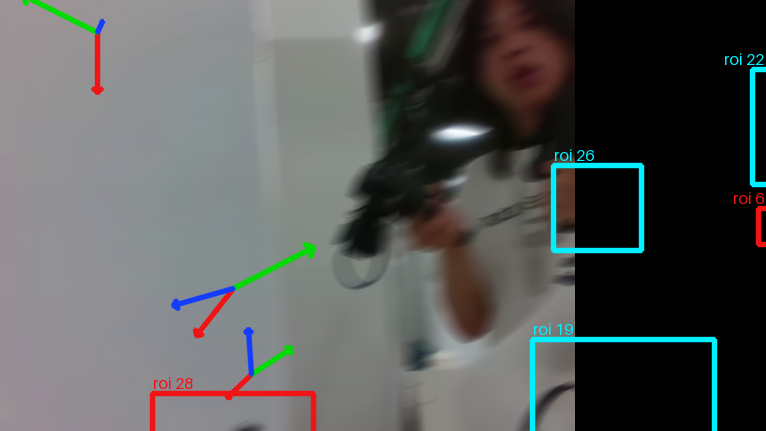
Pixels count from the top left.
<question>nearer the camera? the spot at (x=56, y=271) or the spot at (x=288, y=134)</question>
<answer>spot at (x=56, y=271)</answer>
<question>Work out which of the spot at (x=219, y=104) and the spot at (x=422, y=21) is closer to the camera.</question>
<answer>spot at (x=219, y=104)</answer>
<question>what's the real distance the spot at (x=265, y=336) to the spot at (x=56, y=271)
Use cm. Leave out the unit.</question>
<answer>25.9</answer>
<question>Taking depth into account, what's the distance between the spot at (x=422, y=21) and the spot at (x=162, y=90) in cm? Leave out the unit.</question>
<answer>549.5</answer>
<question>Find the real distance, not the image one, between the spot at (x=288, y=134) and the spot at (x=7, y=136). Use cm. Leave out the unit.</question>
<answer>127.2</answer>
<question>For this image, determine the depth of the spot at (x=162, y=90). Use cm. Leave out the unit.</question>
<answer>86.9</answer>
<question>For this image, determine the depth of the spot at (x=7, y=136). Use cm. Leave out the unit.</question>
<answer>85.1</answer>
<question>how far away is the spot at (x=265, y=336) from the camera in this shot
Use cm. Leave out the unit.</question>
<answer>81.1</answer>
